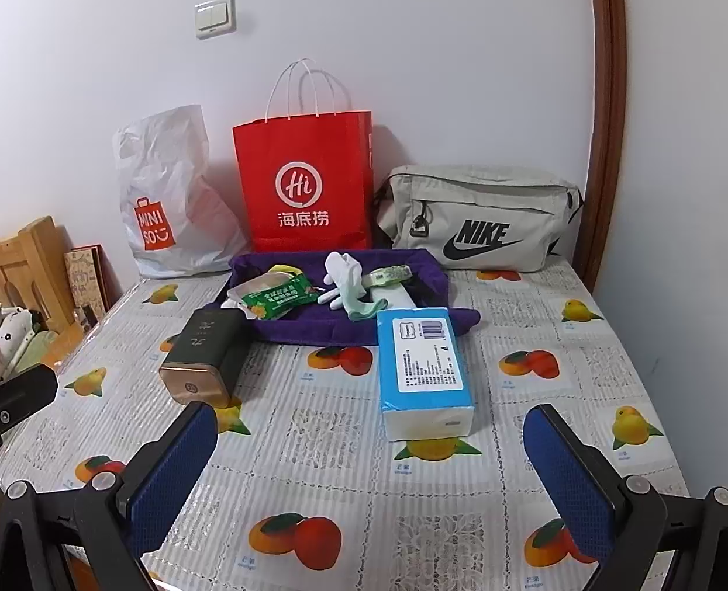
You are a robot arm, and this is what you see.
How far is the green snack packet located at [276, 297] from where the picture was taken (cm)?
approx. 52.4 cm
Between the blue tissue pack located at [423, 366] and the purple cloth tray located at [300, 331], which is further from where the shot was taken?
the purple cloth tray
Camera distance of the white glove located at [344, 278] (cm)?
approx. 50.1 cm
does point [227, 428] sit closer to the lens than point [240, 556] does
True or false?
false
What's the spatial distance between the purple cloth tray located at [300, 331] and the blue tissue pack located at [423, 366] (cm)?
approx. 18.4 cm
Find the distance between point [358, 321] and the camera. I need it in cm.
approx. 46.7 cm
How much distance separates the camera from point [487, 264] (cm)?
approx. 62.4 cm
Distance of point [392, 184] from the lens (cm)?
approx. 62.1 cm
